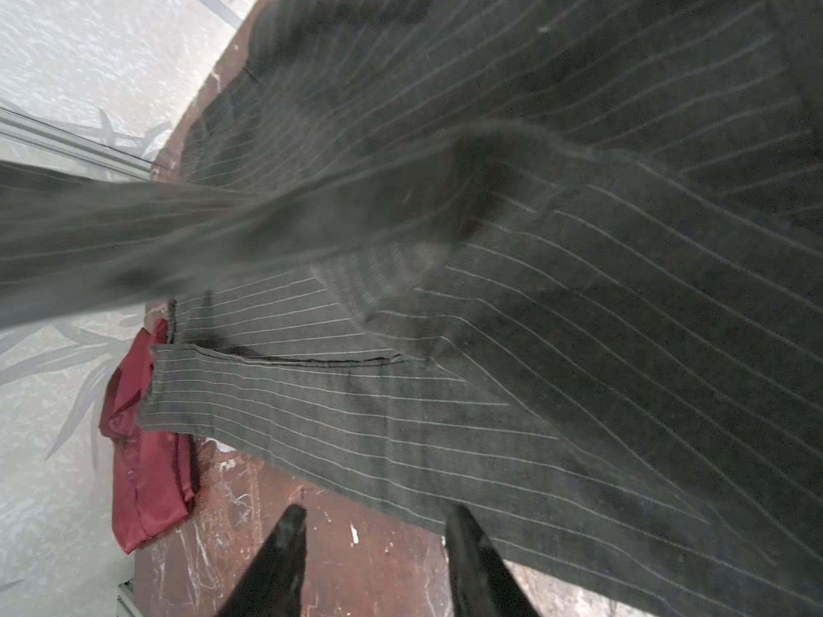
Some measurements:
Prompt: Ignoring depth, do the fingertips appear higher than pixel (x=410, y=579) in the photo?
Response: yes

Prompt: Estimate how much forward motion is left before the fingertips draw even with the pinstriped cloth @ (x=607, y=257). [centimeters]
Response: 7.7 cm

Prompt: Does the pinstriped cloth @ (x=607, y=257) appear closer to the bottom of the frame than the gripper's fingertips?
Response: no

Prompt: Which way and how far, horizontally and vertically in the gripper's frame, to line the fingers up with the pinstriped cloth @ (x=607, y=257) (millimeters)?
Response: right by 98 mm; up by 43 mm

